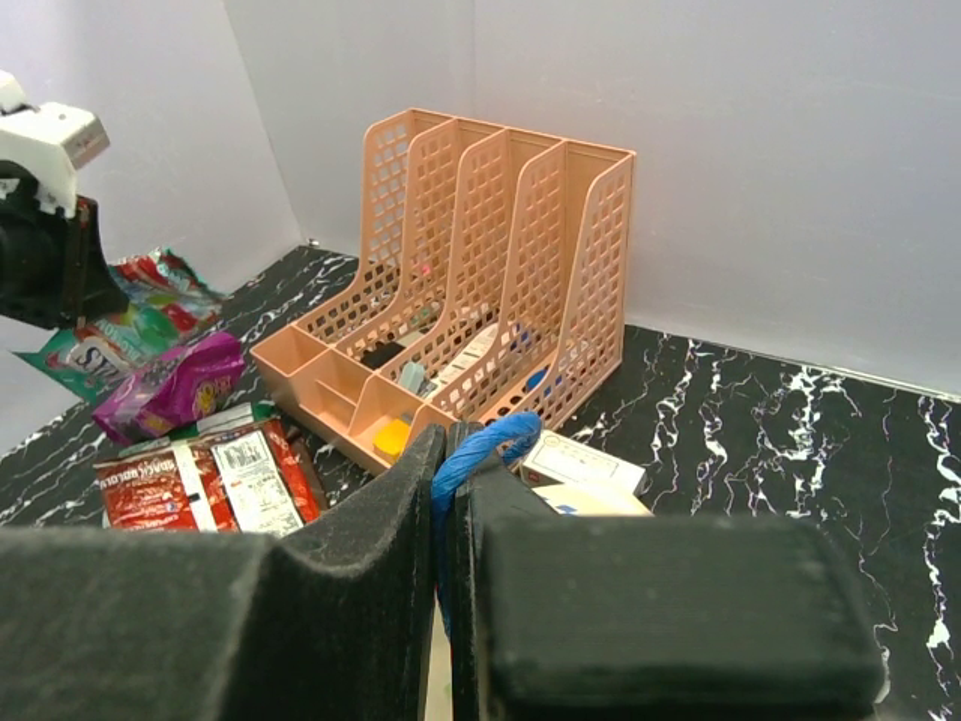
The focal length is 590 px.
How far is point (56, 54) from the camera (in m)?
0.701
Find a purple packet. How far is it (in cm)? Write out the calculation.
Pixel: (177, 389)
Endpoints: (97, 424), (242, 358)
Apparent size = √((242 − 97)² + (424 − 358)²) = 159 px
Physical size ≈ 17.9 cm
Distance = focal length × physical size / apparent size = 590 × 17.9 / 159 = 66.4 cm
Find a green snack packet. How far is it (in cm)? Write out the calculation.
Pixel: (174, 307)
Endpoints: (63, 384), (190, 269)
Apparent size = √((190 − 63)² + (384 − 269)²) = 171 px
Physical size ≈ 13.9 cm
Distance = focal length × physical size / apparent size = 590 × 13.9 / 171 = 48.0 cm
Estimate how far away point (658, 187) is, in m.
0.707
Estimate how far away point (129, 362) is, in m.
0.502
